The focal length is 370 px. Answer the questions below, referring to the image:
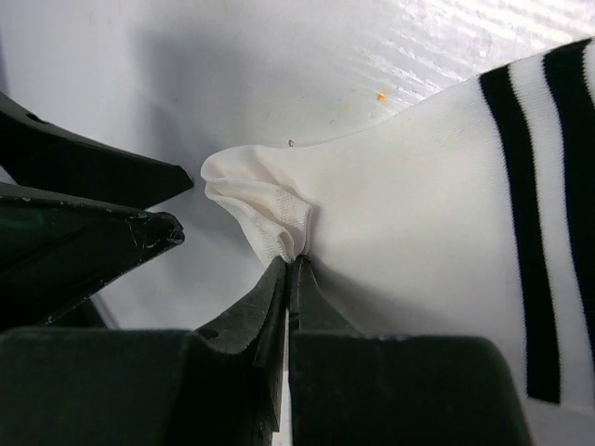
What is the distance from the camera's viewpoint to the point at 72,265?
140mm

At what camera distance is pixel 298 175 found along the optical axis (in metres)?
0.138

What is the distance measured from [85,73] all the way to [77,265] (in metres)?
0.202

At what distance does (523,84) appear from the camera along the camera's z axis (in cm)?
8.6

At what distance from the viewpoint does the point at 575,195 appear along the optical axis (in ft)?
0.274

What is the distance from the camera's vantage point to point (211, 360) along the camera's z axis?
1.62 inches

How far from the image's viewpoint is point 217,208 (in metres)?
0.191

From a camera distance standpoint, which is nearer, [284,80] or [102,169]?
[284,80]

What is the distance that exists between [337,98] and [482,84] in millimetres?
47

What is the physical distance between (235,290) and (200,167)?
0.068m

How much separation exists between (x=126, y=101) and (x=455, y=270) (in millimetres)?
226

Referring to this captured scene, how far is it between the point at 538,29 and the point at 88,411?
0.349ft

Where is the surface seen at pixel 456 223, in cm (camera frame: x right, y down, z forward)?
(4.3, 0.1, 10.4)

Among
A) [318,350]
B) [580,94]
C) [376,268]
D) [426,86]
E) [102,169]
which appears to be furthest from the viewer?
[102,169]

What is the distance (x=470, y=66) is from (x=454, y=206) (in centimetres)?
3.7

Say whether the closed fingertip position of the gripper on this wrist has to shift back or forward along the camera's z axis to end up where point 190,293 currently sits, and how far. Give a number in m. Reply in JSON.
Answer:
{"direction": "forward", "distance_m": 0.086}

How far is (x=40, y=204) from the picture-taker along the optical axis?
0.419 feet

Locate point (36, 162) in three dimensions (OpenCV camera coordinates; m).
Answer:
(-0.133, -0.029, 0.180)

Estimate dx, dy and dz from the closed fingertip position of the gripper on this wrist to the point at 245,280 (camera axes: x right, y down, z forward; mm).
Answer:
(-25, 12, 38)

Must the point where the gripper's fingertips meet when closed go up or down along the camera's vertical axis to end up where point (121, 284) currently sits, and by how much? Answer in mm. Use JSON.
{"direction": "down", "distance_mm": 40}

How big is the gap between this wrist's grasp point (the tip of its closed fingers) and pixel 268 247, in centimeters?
1.2

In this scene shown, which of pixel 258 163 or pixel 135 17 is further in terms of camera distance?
pixel 135 17

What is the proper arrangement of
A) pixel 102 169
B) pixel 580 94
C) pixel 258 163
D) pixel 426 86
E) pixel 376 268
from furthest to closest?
pixel 102 169
pixel 258 163
pixel 376 268
pixel 426 86
pixel 580 94

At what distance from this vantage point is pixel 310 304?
95 mm

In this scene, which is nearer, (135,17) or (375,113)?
(375,113)

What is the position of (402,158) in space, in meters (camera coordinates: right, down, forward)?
(0.029, -0.019, 0.111)

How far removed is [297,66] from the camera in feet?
0.436
